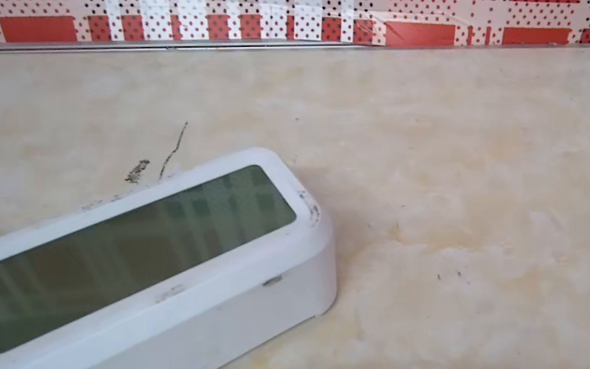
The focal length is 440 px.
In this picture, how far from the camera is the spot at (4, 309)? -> 17 cm
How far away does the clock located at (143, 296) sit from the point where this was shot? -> 17 cm
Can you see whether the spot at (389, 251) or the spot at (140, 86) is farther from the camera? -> the spot at (140, 86)
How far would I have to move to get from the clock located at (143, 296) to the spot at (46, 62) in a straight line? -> 32 cm
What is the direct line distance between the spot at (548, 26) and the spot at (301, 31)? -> 24 cm
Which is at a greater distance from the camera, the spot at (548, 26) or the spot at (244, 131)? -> the spot at (548, 26)
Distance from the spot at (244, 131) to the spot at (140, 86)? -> 10 cm
